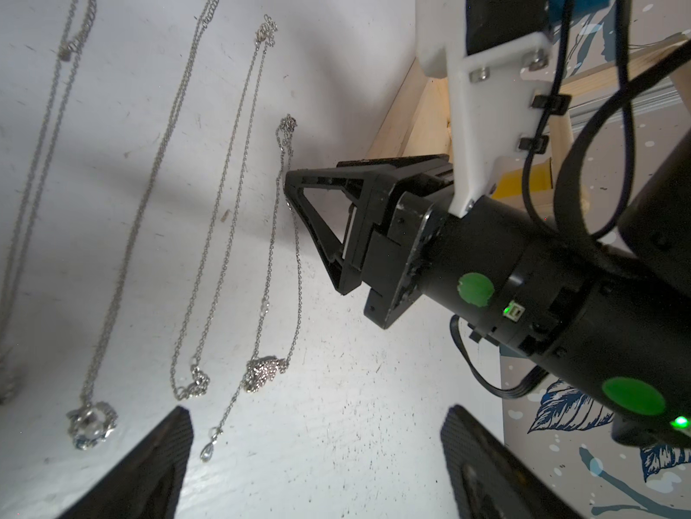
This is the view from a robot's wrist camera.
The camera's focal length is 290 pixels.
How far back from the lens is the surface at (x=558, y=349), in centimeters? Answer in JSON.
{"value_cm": 12.5}
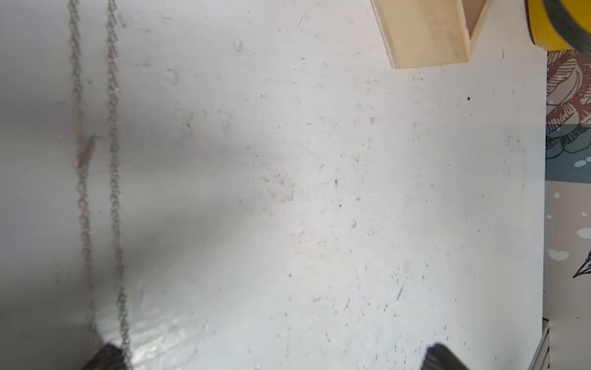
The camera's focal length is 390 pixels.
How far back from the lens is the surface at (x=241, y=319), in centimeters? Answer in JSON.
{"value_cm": 13.4}
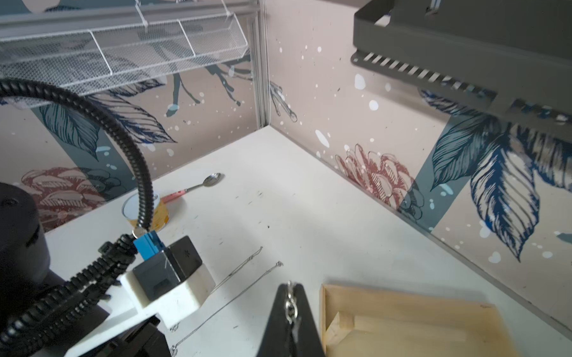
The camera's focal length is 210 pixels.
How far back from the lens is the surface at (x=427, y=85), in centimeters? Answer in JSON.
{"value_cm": 26.6}
